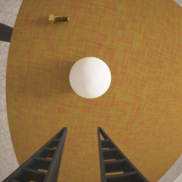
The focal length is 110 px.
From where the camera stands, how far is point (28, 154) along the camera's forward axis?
0.26 m

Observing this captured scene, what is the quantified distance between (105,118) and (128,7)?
9.88 inches

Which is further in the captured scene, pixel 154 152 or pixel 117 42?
pixel 154 152

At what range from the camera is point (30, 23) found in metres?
0.17

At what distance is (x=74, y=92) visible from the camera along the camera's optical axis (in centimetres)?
21.5

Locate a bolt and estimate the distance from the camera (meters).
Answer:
(57,19), 0.162 meters

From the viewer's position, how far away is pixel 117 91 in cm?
22.2

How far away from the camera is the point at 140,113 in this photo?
243 millimetres

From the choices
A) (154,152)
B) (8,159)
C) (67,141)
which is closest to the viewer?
(67,141)

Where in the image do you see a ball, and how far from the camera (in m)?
(89, 77), 0.143 m

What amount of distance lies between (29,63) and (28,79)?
3.1 cm

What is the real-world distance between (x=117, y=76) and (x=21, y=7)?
26.0 centimetres

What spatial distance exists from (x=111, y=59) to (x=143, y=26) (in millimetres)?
108

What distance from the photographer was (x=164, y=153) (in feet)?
1.02

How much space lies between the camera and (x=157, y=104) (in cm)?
24.1

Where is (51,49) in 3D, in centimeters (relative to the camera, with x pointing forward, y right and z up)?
(18.9, -7.5, 7.9)

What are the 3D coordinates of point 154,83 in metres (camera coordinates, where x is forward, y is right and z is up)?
(0.224, 0.148, 0.018)

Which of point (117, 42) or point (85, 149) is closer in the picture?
point (117, 42)

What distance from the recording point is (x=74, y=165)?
278mm
